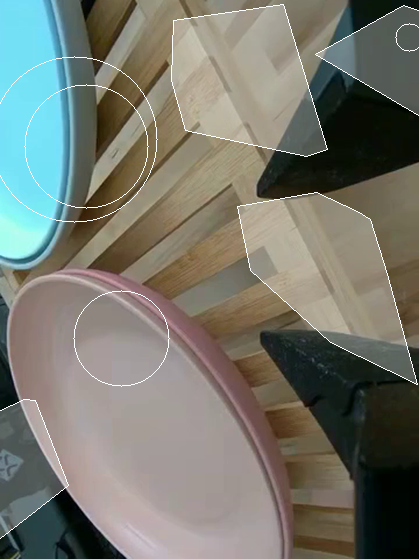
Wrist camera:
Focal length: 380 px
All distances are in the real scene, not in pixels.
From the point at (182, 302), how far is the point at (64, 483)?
16.2 cm
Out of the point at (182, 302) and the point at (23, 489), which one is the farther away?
the point at (23, 489)
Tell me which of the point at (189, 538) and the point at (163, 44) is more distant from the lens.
the point at (189, 538)
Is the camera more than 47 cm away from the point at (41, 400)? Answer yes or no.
no
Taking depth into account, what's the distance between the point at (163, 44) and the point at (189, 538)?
25.0 cm
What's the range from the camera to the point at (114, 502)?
24.2 cm
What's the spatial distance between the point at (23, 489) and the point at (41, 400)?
36.5 cm
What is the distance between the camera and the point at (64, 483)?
24.8 cm
